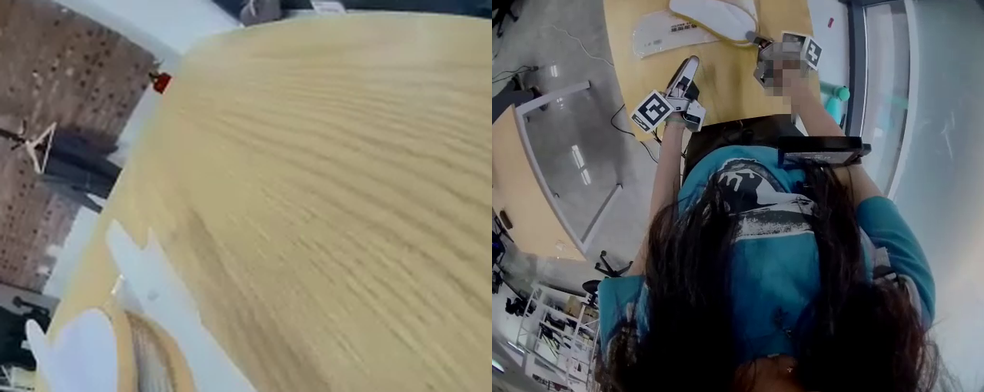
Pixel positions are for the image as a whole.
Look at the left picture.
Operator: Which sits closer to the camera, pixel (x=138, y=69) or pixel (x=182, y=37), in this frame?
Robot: Pixel (x=182, y=37).
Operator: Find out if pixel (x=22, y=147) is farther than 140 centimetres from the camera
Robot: Yes.
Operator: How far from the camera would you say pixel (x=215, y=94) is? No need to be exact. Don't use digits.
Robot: Twenty-five centimetres.
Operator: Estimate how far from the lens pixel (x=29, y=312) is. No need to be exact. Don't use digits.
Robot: One hundred seventy-nine centimetres.
